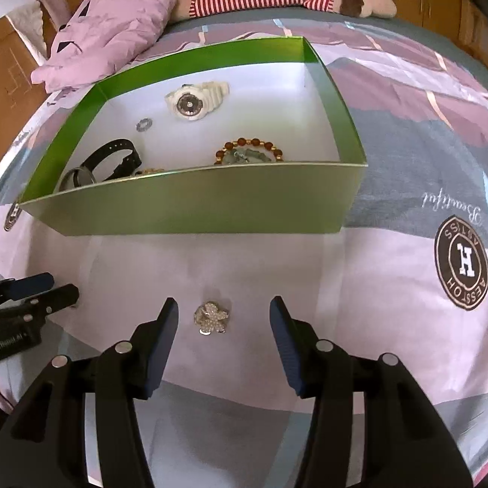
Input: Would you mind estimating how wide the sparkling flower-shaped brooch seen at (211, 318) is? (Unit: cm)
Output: 2.4 centimetres
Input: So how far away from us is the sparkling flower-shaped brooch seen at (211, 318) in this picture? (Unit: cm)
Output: 14.7 centimetres
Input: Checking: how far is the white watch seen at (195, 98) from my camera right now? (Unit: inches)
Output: 8.1 inches
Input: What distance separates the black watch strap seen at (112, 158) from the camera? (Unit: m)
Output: 0.240 metres
